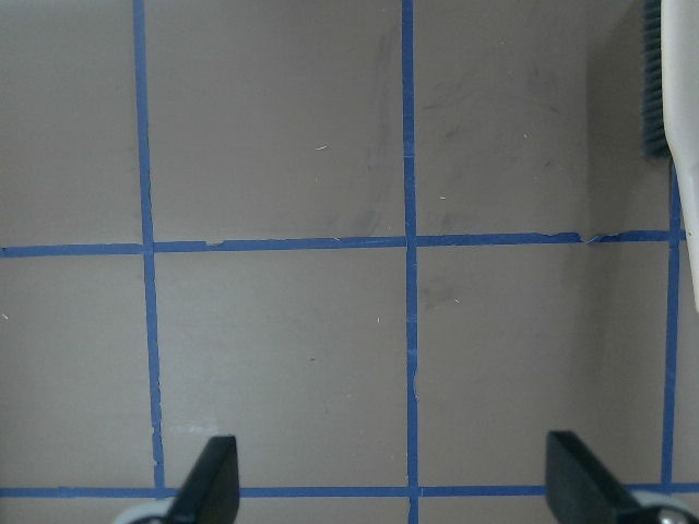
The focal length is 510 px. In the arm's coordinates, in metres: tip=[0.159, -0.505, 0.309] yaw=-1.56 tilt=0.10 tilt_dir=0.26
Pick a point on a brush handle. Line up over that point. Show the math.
Brush handle: at (683, 75)
Where the gripper would land: (376, 322)
Error right in the picture ≈ 0.242 m
Error up in the picture ≈ 0.197 m
Picture right, in the arm's axes = (cos(yaw), sin(yaw)) = (cos(-1.56), sin(-1.56)) = (0.011, -1.000)
Picture up, in the arm's axes = (-sin(yaw), cos(yaw)) = (1.000, 0.011)
Move = error right · picture right + error up · picture up = 0.242 · (0.011, -1.000) + 0.197 · (1.000, 0.011) = (0.200, -0.240) m
Target = tip + move = (0.159, -0.505) + (0.200, -0.240) = (0.359, -0.745) m
Distance to move = √(0.200² + (-0.240)²) = 0.312 m
Lined up before the move (within 0.02 m)? 0.312 ≥ 0.02, so no
